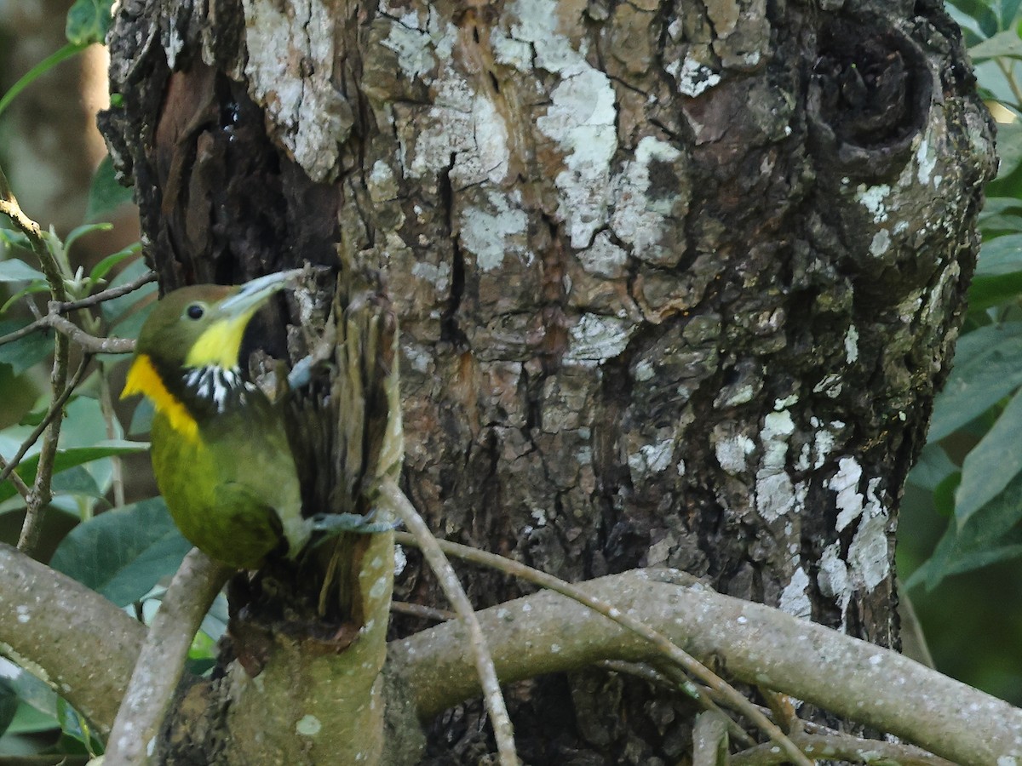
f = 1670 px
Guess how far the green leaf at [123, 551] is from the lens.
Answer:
42.9 in
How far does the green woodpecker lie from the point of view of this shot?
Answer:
33.4 in
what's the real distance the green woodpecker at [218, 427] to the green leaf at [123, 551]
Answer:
10.9 in
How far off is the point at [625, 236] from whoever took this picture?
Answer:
34.4 in
